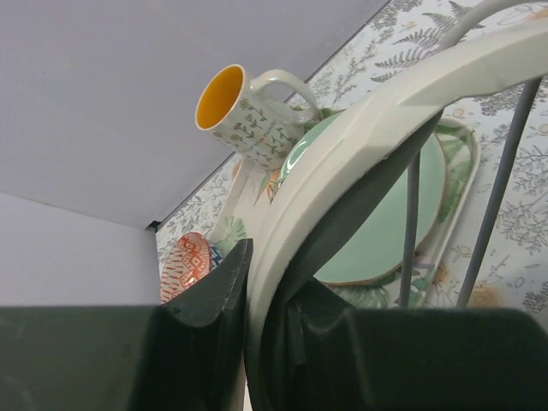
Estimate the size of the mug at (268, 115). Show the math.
Physical size ≈ 13.2 cm
Edges: (212, 80), (301, 136)
Apparent size = √((301 − 212)² + (136 − 80)²) = 105 px
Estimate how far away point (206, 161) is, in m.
0.592
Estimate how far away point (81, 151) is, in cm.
51.4
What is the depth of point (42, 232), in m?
0.535
